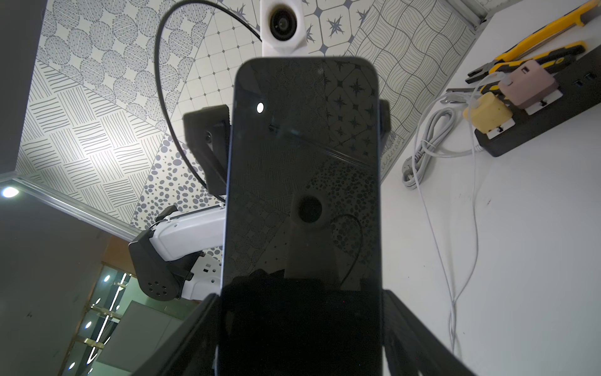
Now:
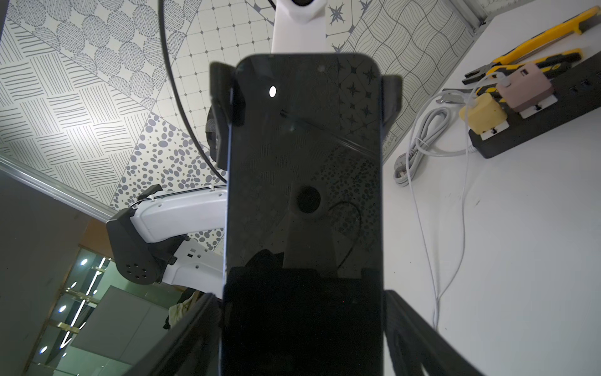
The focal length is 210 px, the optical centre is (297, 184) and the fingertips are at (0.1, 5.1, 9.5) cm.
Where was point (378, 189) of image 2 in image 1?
[372, 199]
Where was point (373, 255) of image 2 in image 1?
[370, 267]
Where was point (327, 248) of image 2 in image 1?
[328, 260]
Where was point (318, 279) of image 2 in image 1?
[321, 289]
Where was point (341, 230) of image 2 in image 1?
[336, 242]
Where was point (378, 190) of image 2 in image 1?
[374, 200]
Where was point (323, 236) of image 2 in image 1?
[324, 247]
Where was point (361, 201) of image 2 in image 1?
[354, 212]
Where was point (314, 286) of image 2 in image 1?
[316, 295]
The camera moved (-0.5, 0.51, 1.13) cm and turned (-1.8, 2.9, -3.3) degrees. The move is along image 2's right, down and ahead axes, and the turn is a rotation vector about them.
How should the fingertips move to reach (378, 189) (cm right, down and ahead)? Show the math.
In image 1: (372, 199)
Lens distortion: small
Without the rotation = (372, 199) rotated by (1.8, -2.9, 3.3) degrees = (359, 196)
Disparity in x = 359 - 378 = -19 px
Pixels from centre = 359 - 297 = 62 px
Depth = (focal length · move right - pixels from centre · move ahead) / disparity = (210 · (-0.5) - 62 · 1.13) / (-19) = (-105 - 70.06) / (-19) = -175.06 / (-19) = 9.2 cm
Right of the camera = (x - centre x) · depth / focal length = (378 - 297) · 9.2 / 210 = 3.5 cm
Down from the camera = (y - centre y) · depth / focal length = (189 - 184) · 9.2 / 210 = 0.2 cm
From the fingertips = (right, down, depth) - fingertips = (3.5, 0.2, 9.2) - (0.1, 5.1, 9.5) = (3.4, -4.9, -0.3) cm
Would the fingertips close on that exact spot? no
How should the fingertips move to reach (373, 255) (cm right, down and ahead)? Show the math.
In image 1: (370, 267)
Lens distortion: small
Without the rotation = (370, 267) rotated by (1.8, -2.9, 3.3) degrees = (353, 262)
Disparity in x = 353 - 373 = -20 px
Pixels from centre = 353 - 297 = 56 px
Depth = (focal length · move right - pixels from centre · move ahead) / disparity = (210 · (-0.5) - 56 · 1.13) / (-20) = (-105 - 63.28) / (-20) = -168.28 / (-20) = 8.4 cm
Right of the camera = (x - centre x) · depth / focal length = (373 - 297) · 8.4 / 210 = 3.0 cm
Down from the camera = (y - centre y) · depth / focal length = (255 - 184) · 8.4 / 210 = 2.8 cm
From the fingertips = (right, down, depth) - fingertips = (3.0, 2.8, 8.4) - (0.1, 5.1, 9.5) = (2.9, -2.3, -1.1) cm
Would the fingertips close on that exact spot? no
